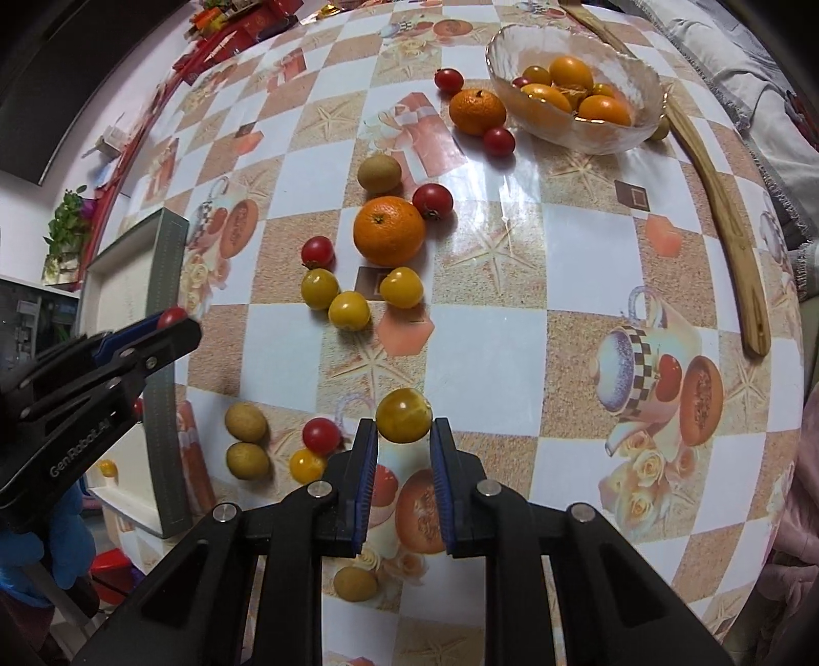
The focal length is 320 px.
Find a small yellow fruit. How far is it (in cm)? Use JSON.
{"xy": [348, 313], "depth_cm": 16.2}
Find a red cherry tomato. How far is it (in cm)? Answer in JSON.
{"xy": [322, 435], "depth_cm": 15.9}
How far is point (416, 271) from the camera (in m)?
0.17
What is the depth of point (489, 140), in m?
0.16
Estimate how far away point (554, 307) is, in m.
0.15
